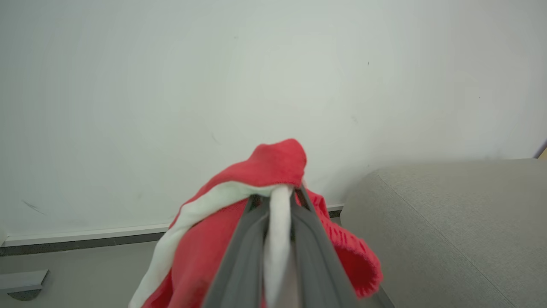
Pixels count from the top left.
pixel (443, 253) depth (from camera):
418mm
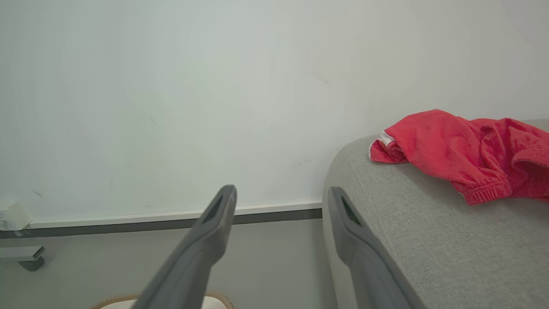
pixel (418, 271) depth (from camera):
207mm
